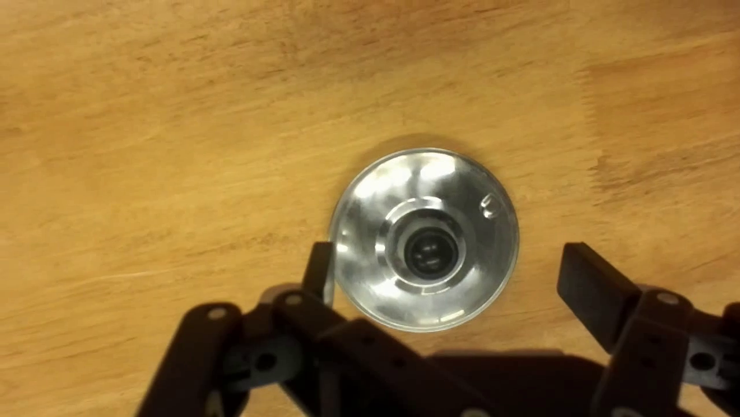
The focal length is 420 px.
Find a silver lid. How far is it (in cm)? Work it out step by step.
Pixel: (425, 229)
Opposite edges: (330, 240), (518, 240)
Apparent size = 518 - 330 = 188 px
Physical size ≈ 9.3 cm
Depth = focal length · physical size / apparent size = 420 · 9.3 / 188 = 20.8 cm
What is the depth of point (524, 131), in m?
0.207
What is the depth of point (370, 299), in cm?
21.1
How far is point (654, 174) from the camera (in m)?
0.210
